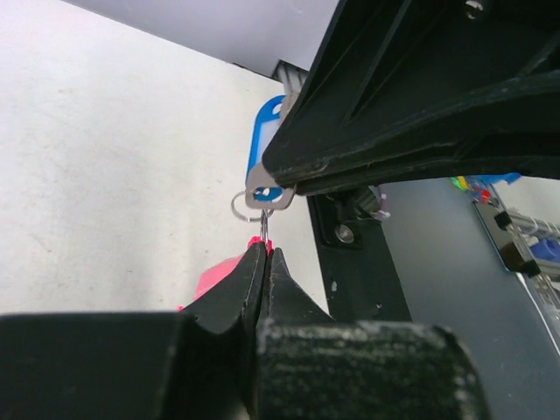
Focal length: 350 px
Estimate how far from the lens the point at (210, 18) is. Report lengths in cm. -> Around 57.7 centimetres.
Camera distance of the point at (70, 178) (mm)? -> Around 340 millimetres.
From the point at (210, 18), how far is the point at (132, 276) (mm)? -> Around 468 millimetres.
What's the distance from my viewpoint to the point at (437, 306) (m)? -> Around 0.493 metres.
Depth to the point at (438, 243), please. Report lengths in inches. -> Around 23.0 inches.
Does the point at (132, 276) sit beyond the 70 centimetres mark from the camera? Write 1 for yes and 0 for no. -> 0
